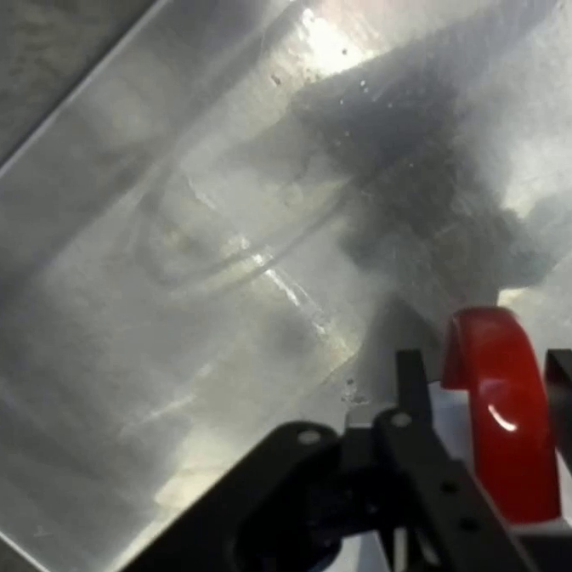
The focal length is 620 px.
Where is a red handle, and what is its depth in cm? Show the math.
Position in the image: (490, 366)
Edge pixels: (472, 424), (546, 403)
Span in pixels = sqrt((546 - 472)^2 + (424 - 403)^2) = 77 px
True span: about 1.8 cm
Distance from the camera = focal length * true span / span in pixels = 620 * 1.8 / 77 = 14.5 cm
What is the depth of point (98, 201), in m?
0.206
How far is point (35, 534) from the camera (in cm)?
25.0
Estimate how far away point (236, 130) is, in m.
0.198
